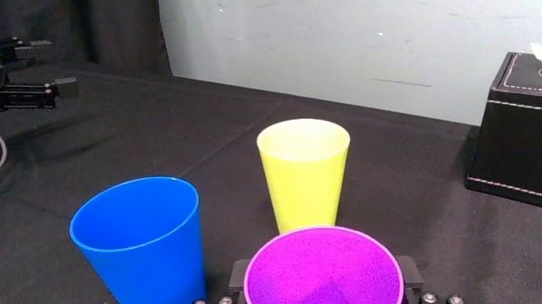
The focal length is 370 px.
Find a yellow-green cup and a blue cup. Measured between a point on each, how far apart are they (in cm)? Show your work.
Yellow-green cup: at (301, 151), depth ≈ 28.7 cm
Blue cup: at (138, 230), depth ≈ 22.7 cm
Difference across the image ≈ 11.5 cm
Depth difference = 28.7 - 22.7 = 6.0 cm
Total distance = √(difference across the image² + depth difference²) = √(11.5² + 6.0²) = 13.0 cm
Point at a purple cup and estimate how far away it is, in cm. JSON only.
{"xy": [325, 284], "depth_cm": 18.9}
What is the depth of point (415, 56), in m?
0.689
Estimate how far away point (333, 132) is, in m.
0.268
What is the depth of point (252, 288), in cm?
16.4
